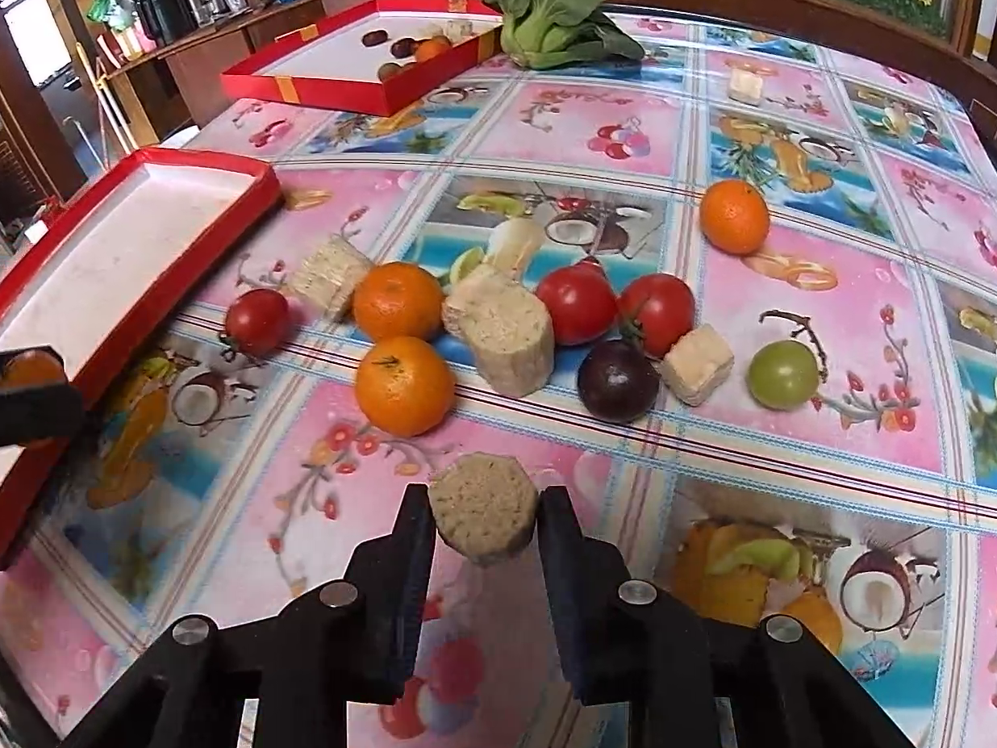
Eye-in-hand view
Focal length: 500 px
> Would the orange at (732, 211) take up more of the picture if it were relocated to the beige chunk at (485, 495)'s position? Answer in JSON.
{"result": "yes"}
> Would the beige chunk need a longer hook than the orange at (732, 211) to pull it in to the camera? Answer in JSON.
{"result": "no"}
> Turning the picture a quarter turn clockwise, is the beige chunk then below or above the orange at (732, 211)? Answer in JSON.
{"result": "above"}
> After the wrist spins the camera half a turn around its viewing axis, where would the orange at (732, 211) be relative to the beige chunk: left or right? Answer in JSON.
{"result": "left"}
